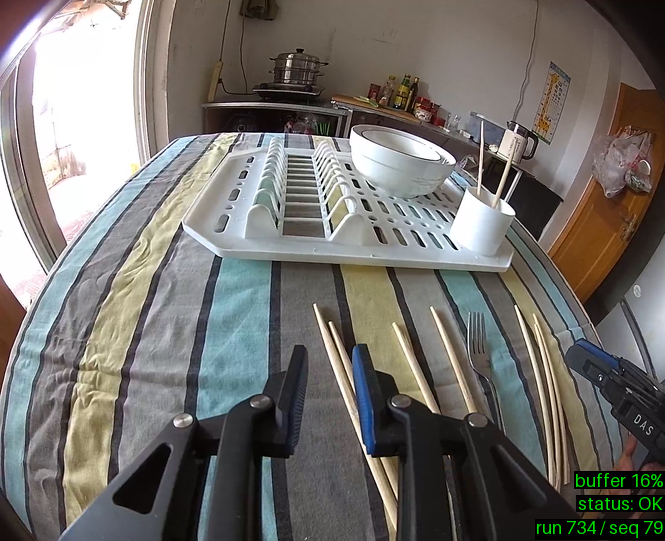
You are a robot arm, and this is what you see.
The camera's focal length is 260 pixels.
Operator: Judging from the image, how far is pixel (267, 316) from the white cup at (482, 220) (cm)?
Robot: 24.0 cm
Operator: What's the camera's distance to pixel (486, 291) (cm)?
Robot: It's 23.8 cm away.
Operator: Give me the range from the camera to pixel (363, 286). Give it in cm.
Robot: It's about 21.2 cm away.
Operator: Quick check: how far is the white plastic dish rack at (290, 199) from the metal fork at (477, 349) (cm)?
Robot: The distance is about 24.6 cm.
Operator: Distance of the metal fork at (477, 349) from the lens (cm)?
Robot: Estimated at 18.2 cm.
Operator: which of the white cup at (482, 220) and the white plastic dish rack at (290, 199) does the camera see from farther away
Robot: The white plastic dish rack sits farther back.
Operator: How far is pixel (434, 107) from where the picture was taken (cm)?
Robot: Estimated at 120.7 cm.
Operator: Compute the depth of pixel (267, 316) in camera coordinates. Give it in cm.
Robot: It's about 17.6 cm away.
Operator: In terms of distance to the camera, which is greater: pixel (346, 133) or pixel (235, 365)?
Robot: Pixel (346, 133) sits farther back.
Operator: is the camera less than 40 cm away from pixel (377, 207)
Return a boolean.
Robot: true
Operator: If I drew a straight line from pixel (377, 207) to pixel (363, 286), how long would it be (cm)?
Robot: 13.7 cm
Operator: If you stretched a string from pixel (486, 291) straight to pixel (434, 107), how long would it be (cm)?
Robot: Looks like 155.3 cm.
